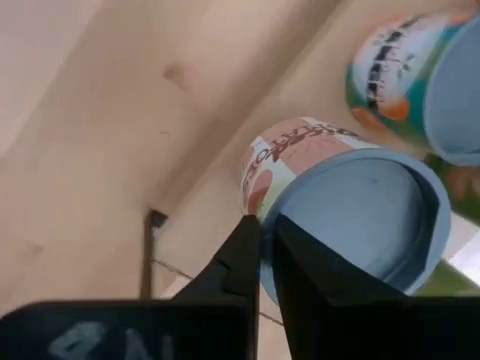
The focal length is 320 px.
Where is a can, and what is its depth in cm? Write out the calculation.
Pixel: (362, 195)
Endpoints: (245, 212), (448, 200)
Span in the image = √((448 - 245)² + (212 - 200)²) = 203 px
Actual span ≈ 7.1 cm
Depth = focal length × actual span / span in the image = 320 × 7.1 / 203 = 11.2 cm
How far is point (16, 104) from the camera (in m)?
0.189
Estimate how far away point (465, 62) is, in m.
0.141
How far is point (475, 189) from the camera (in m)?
0.178
